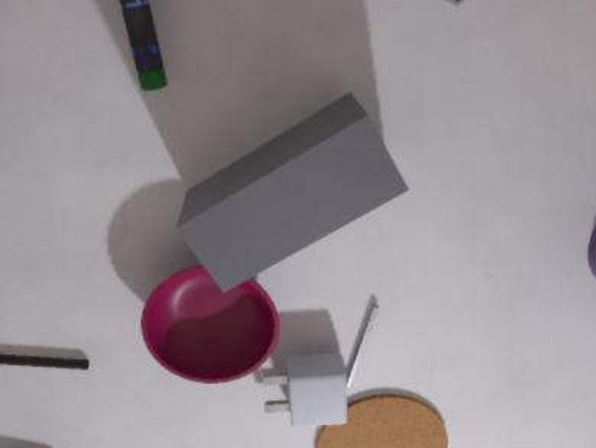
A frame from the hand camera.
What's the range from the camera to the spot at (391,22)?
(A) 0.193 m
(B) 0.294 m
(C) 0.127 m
(B) 0.294 m
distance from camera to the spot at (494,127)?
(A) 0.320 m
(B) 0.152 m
(A) 0.320 m
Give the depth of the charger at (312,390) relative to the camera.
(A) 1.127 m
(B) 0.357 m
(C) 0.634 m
(B) 0.357 m
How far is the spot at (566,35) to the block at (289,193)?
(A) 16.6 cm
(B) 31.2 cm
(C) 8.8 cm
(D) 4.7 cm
(A) 16.6 cm
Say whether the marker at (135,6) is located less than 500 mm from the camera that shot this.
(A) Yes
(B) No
(A) Yes
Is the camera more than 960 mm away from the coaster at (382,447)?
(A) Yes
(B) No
(B) No
